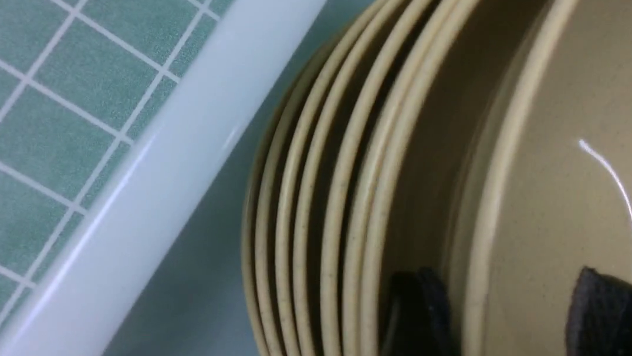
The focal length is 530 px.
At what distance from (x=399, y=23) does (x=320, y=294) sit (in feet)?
0.220

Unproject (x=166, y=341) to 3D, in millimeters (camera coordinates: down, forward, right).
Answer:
(82, 264, -75)

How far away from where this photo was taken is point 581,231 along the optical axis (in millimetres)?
221

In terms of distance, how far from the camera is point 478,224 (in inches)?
3.86

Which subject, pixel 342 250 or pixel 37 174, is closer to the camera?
pixel 342 250

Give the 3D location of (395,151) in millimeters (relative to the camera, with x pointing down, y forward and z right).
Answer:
(-6, 112, 17)

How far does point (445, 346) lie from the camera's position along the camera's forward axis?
0.302 feet

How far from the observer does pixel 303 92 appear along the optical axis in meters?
0.150

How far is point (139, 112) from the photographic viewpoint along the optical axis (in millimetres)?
267

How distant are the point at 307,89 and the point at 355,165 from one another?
0.122ft

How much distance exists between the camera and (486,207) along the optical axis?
0.097 meters

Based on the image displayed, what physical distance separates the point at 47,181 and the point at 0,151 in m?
0.024

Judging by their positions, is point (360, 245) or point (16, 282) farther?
point (16, 282)

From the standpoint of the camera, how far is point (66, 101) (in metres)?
0.254

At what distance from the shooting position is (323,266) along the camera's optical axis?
0.124m

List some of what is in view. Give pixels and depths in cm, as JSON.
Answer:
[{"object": "top plate", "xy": [571, 111], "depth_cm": 21.0}]

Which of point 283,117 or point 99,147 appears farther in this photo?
point 99,147

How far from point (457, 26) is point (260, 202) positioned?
2.92 inches
